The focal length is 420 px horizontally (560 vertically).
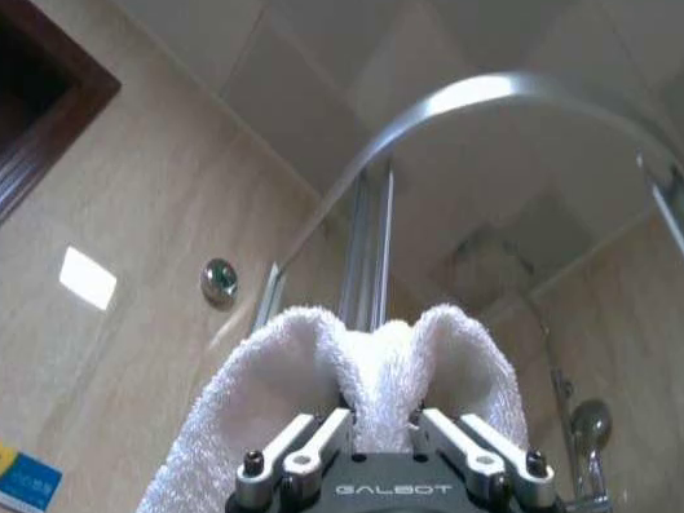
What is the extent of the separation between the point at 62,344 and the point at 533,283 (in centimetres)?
141.7

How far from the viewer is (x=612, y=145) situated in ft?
3.815

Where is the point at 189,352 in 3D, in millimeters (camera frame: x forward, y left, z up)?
(946, 338, -160)

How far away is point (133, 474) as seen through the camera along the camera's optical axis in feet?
2.554

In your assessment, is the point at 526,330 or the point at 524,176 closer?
the point at 524,176

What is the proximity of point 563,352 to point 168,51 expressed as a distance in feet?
4.716

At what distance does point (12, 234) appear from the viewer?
837 millimetres

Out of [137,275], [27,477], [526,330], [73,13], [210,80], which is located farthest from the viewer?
[526,330]

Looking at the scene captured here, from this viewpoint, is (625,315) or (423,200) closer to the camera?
(625,315)

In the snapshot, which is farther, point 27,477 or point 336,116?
point 336,116

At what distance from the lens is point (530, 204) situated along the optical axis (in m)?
1.353

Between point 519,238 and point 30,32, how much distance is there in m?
1.479

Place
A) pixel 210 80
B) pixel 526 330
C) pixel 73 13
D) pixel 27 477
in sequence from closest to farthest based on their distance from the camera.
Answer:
pixel 27 477 → pixel 73 13 → pixel 210 80 → pixel 526 330

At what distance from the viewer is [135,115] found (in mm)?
1126

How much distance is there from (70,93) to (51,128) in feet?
0.338

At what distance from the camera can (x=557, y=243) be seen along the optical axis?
4.573 ft

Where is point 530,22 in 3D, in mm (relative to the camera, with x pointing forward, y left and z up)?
(1088, -496, 460)

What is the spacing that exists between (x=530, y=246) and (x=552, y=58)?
509 millimetres

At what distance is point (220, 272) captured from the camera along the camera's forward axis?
41.89 inches

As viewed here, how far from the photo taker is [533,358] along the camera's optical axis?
1392 millimetres

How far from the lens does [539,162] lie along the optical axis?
1243 millimetres

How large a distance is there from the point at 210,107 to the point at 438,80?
692 mm

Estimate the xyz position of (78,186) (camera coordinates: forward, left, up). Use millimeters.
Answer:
(957, 585, 116)
